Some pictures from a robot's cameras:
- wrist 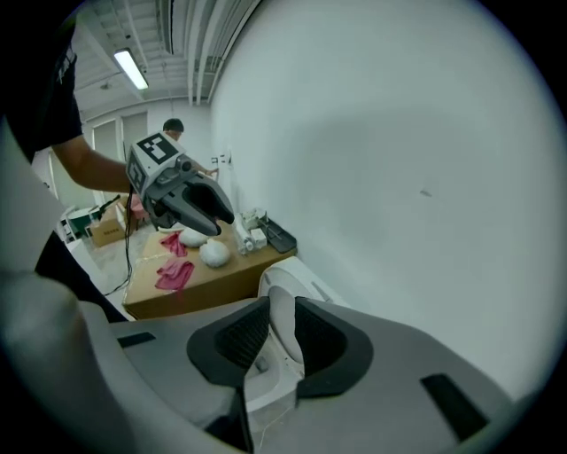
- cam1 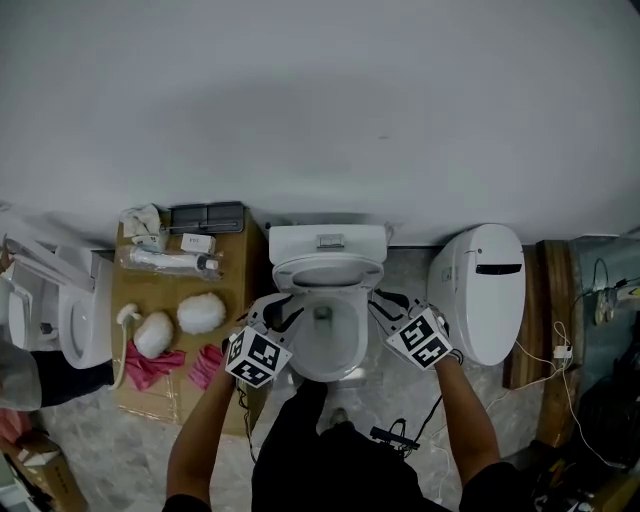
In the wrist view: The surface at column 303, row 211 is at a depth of 584 millimetres.
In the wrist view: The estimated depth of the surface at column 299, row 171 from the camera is 546 millimetres.
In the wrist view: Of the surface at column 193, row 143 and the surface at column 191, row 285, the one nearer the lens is the surface at column 191, row 285.
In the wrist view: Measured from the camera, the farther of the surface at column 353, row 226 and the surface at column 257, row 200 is the surface at column 257, row 200.
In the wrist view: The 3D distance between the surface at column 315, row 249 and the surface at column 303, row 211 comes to 176 millimetres.
